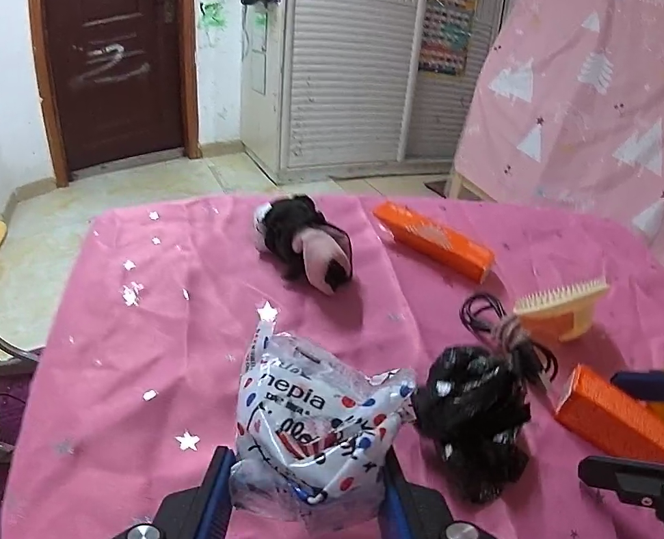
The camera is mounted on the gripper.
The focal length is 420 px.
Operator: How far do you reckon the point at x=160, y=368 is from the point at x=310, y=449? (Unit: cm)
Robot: 12.0
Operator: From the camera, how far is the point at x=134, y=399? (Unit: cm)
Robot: 17.0
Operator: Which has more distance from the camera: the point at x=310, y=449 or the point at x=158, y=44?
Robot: point at x=158, y=44
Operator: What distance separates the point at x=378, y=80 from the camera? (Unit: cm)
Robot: 206.6
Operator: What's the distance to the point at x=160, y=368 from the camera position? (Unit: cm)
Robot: 18.8
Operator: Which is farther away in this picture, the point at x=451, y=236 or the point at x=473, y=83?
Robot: point at x=473, y=83
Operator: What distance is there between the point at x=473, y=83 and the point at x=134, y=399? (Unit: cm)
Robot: 270.0
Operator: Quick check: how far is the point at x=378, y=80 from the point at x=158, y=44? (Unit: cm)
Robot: 125.0
